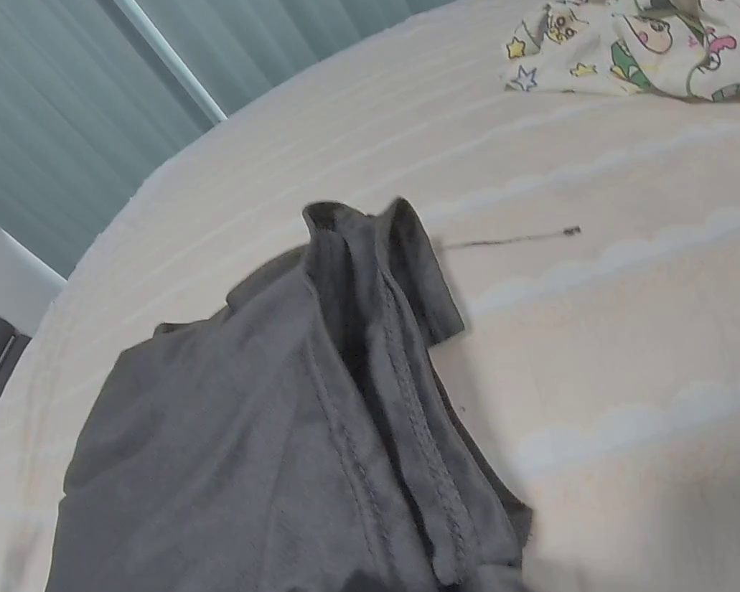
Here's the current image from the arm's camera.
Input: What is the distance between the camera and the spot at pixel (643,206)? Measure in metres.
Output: about 0.163 m
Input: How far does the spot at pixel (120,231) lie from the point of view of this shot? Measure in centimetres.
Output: about 90.0 cm
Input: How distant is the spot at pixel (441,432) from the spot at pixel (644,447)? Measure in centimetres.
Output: about 6.8 cm
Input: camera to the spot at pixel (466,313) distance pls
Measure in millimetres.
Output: about 169 mm
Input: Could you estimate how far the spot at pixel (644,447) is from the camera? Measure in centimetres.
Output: about 9.4 cm
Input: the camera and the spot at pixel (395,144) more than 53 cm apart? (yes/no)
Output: no
